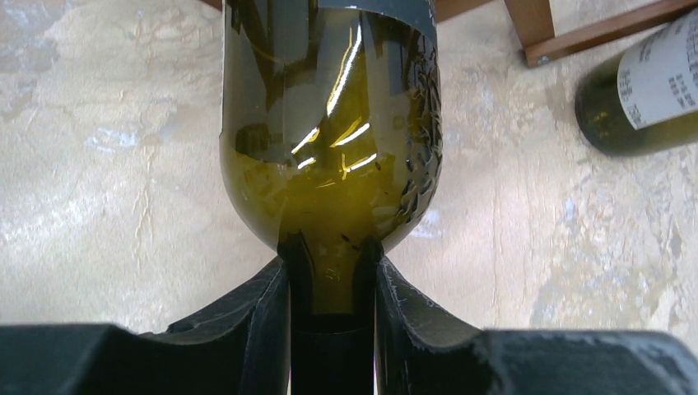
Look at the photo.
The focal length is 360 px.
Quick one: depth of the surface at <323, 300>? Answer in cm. 10.7
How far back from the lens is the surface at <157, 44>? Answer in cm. 19.5
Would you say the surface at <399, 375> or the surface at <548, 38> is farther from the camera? surface at <548, 38>
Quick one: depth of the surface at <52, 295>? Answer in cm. 16.8
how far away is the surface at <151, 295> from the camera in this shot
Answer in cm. 17.8
